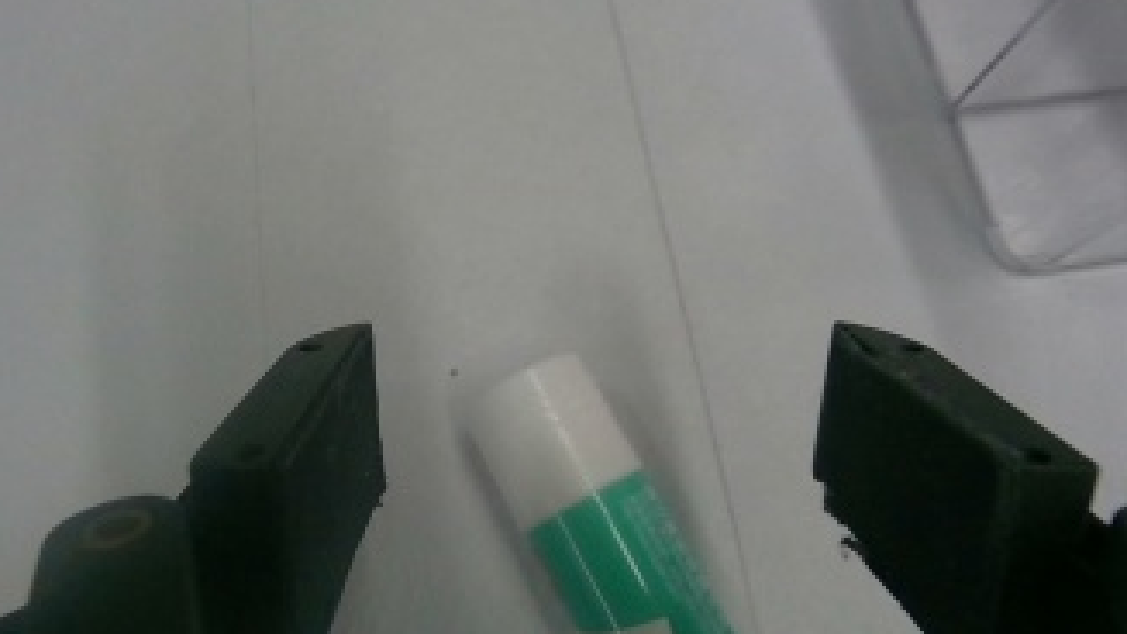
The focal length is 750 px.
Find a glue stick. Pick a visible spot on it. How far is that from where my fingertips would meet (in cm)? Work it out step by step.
Where the fingertips would meet: pixel (592, 377), depth ≈ 11.2 cm
Glue stick: pixel (611, 525), depth ≈ 12.6 cm
Ahead = object depth - fingertip depth = 12.6 - 11.2 = 1.4 cm
Right of the fingertips ≈ 0.4 cm
Down from the fingertips ≈ 2.6 cm
Total distance = sqrt(ahead^2 + right^2 + down^2) = sqrt(1.4^2 + 0.4^2 + 2.6^2) = 3.0 cm
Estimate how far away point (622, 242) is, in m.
0.170
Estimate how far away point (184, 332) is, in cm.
16.2
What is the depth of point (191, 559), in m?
0.063
